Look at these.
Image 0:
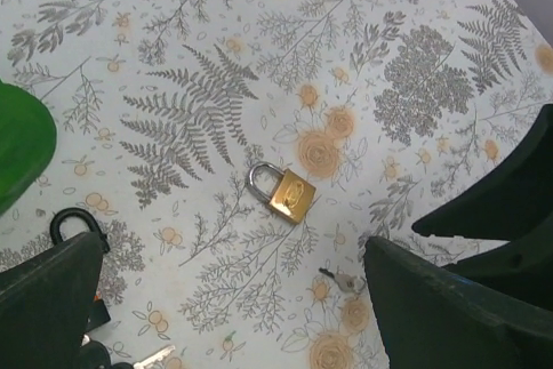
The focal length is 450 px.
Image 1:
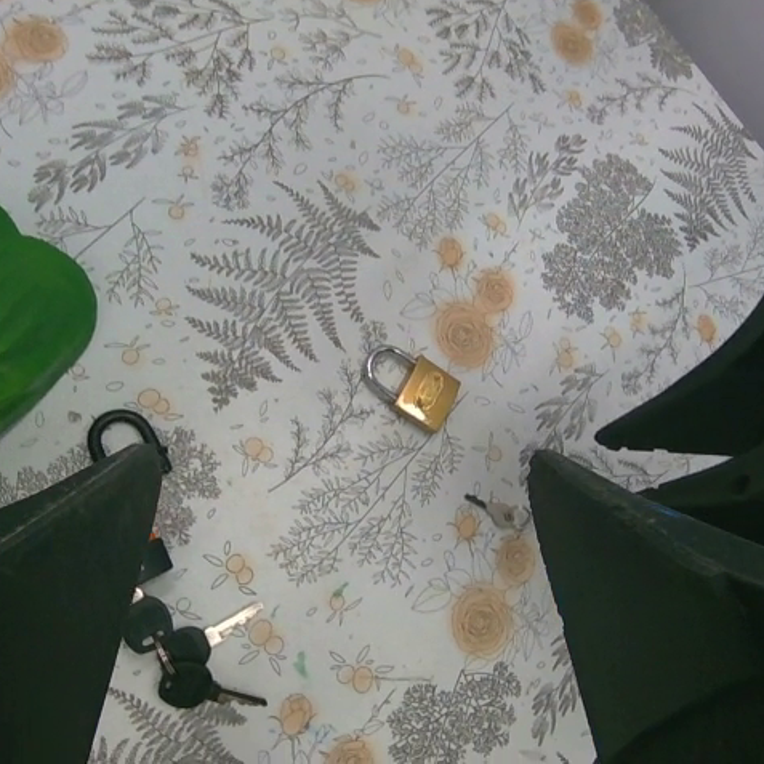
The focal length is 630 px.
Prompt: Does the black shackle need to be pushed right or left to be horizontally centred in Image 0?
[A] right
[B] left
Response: [A]

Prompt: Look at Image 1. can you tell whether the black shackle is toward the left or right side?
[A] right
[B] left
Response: [B]

